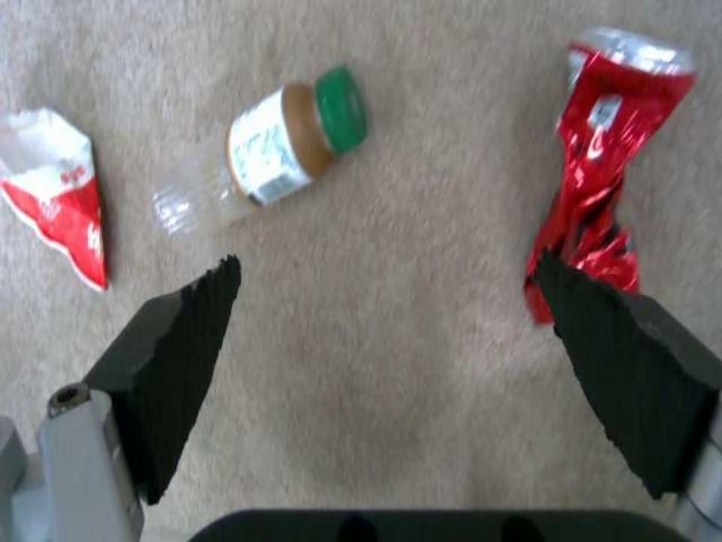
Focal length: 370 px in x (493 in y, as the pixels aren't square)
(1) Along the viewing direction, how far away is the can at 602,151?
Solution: 18.5 centimetres.
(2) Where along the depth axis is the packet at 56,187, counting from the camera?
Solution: 33.2 centimetres.
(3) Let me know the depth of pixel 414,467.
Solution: 28.3 centimetres.
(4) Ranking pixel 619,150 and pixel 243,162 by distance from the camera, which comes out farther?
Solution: Pixel 243,162.
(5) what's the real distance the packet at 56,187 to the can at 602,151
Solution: 42.7 centimetres.
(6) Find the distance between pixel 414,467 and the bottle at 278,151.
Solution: 20.1 centimetres.
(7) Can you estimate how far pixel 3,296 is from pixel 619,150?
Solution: 62.8 centimetres.
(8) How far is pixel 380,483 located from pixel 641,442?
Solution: 23.9 centimetres.
